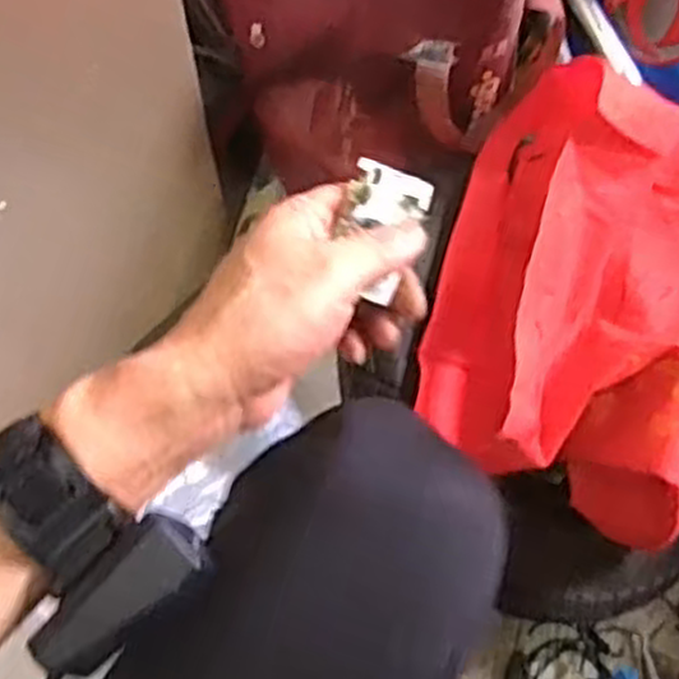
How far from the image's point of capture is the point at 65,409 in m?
0.362

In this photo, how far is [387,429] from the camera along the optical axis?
15.82 inches

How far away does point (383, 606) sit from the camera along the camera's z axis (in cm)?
39.8

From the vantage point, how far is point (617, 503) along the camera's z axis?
67.6 centimetres

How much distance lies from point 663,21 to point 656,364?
35.7 centimetres

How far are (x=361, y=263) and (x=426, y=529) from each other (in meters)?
0.117

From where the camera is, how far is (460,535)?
41.5 centimetres

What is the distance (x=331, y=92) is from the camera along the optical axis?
0.737 metres

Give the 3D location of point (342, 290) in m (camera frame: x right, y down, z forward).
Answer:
(0.001, -0.022, 0.386)

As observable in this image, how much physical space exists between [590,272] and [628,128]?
11.3 cm

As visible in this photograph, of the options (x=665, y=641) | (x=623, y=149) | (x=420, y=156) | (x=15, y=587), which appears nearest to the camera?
(x=15, y=587)

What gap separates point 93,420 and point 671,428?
41.8cm

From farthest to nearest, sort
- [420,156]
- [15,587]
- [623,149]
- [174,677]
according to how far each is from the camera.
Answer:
1. [420,156]
2. [623,149]
3. [174,677]
4. [15,587]

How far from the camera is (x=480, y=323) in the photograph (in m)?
0.712

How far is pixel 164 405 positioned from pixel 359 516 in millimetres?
97

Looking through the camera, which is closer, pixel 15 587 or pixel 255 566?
pixel 15 587

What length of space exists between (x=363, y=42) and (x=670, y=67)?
1.134 ft

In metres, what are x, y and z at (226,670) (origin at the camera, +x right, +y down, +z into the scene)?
(-0.046, 0.133, 0.392)

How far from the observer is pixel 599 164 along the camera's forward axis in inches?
25.81

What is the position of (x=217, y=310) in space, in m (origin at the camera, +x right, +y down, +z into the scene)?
(-0.050, -0.013, 0.374)

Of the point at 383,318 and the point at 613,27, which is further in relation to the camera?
the point at 613,27

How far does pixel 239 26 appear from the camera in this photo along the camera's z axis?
68.6 cm

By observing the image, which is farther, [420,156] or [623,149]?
[420,156]
